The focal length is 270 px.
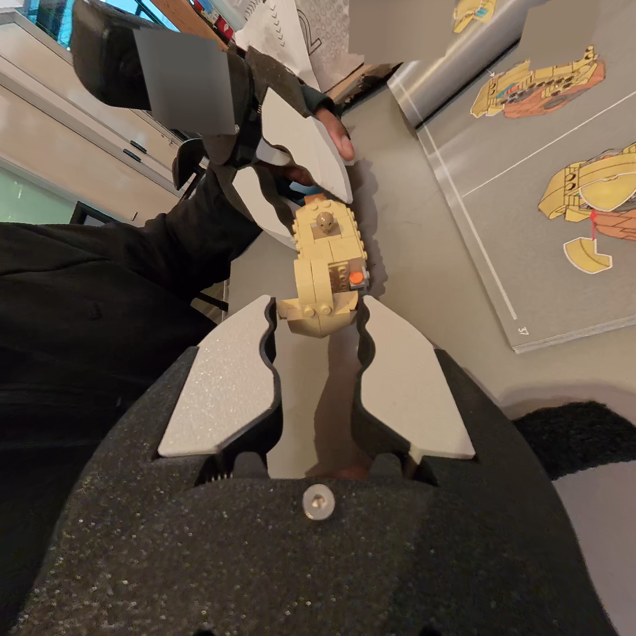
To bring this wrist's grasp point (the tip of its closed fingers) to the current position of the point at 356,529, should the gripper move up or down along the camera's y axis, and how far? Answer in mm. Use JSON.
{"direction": "down", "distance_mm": 46}

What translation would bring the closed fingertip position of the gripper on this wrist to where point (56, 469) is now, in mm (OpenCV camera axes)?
(-190, 120, 50)

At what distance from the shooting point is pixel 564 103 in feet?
0.439

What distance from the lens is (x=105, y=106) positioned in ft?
9.307

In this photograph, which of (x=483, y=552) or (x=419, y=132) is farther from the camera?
(x=419, y=132)

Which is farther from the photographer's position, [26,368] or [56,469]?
[26,368]

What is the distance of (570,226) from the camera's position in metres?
0.113

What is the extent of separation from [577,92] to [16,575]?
1.336 feet

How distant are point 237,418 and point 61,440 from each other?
0.761ft

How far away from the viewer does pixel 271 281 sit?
0.290 meters

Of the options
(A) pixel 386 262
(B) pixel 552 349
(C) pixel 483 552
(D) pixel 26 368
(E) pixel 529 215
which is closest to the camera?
(C) pixel 483 552

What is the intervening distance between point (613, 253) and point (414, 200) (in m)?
0.112

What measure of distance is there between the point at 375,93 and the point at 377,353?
31.4 centimetres

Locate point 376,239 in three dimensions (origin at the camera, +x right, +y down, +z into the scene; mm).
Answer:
(43, -58, 198)

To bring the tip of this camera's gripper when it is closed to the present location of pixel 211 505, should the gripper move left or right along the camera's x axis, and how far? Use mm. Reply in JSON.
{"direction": "left", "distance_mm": 19}

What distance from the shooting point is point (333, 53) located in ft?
1.045

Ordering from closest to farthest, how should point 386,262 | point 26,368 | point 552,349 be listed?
point 552,349
point 386,262
point 26,368

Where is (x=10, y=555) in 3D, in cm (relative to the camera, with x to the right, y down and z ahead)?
(-18.7, 14.5, 16.3)

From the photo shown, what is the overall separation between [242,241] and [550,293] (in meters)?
0.347

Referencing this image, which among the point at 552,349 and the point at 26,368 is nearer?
the point at 552,349

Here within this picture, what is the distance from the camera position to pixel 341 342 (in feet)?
0.609

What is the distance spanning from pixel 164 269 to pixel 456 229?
1.261ft

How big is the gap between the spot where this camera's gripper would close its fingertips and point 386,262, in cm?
6.8

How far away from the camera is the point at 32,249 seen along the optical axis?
0.281 meters

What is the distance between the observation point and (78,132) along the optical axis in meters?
2.436

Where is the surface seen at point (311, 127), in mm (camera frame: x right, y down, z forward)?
(-4, -118, 165)

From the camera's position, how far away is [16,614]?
0.153 meters
